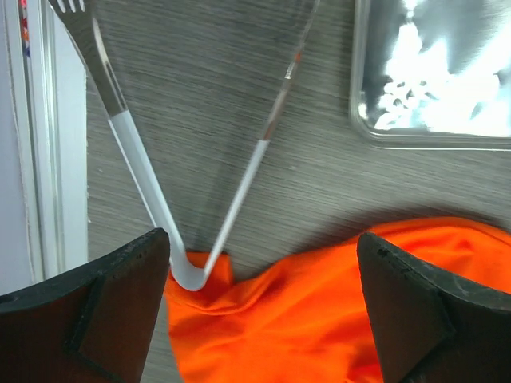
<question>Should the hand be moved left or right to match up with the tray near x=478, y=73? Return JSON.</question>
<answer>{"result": "right"}</answer>
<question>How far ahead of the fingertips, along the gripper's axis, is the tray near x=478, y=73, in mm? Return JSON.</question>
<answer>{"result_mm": 88}</answer>
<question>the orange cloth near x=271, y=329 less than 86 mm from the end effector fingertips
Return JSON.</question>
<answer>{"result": false}</answer>
